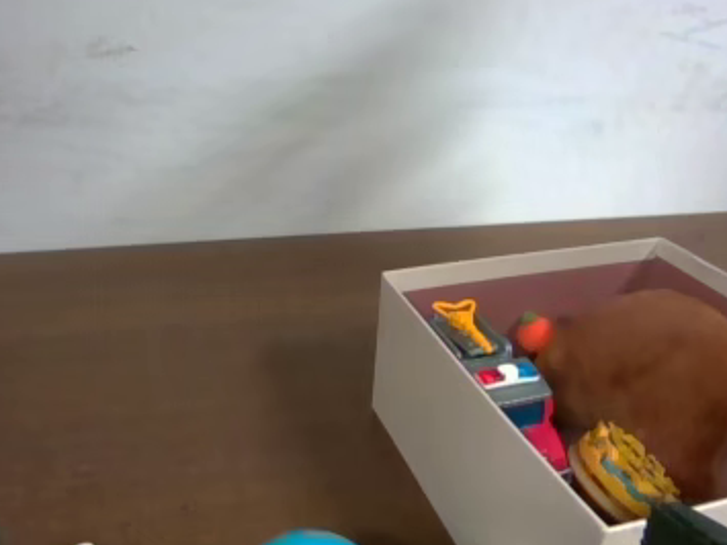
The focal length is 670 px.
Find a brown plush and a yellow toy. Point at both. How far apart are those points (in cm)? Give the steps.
Brown plush: pixel (648, 359), depth: about 34.1 cm
Yellow toy: pixel (625, 482), depth: about 30.9 cm
Difference in the image plane: about 6.1 cm
Depth difference = 34.1 - 30.9 = 3.2 cm
Distance = sqrt(difference in the image plane^2 + depth difference^2) = sqrt(6.1^2 + 3.2^2) = 6.9 cm
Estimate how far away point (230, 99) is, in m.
0.57
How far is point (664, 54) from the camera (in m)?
0.63
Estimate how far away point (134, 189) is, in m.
0.59
